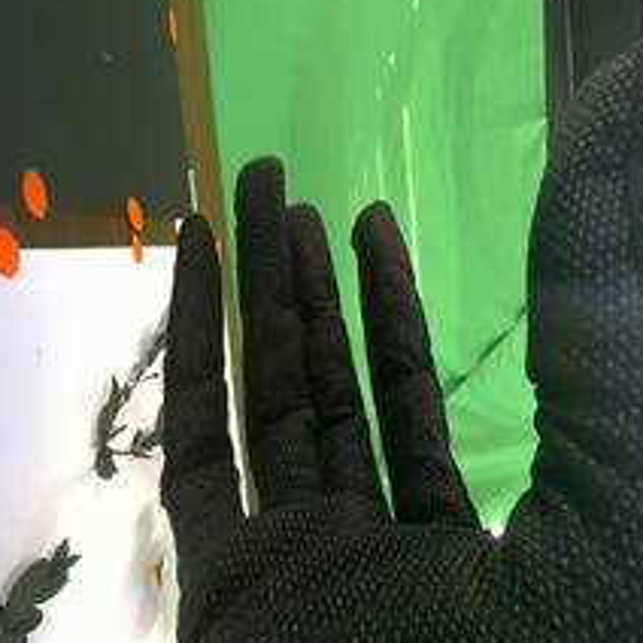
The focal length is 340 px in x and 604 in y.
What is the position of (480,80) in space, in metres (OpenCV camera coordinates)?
(0.621, -0.529, 1.311)

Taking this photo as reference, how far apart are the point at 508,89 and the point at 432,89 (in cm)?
30.8

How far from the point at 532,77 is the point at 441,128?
38.0cm

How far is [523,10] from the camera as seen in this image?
1289 millimetres

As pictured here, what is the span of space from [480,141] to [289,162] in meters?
0.751

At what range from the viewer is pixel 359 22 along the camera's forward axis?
4.025 ft

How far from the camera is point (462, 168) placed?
4.378ft

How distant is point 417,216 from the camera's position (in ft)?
4.349

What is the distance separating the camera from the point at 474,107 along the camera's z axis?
4.330 ft

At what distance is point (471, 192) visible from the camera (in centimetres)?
133.9

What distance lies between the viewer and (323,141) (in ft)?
4.099

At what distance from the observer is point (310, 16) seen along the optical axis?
1211mm

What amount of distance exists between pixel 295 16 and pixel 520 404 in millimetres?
1250

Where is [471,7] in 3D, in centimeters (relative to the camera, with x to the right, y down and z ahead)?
(57.1, -67.1, 127.6)

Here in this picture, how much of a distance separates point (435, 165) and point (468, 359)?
1.501ft

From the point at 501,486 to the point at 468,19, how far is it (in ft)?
3.574

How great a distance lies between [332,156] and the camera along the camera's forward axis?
1.257 metres

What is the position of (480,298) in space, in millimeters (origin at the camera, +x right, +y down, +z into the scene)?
(637, -51, 1353)
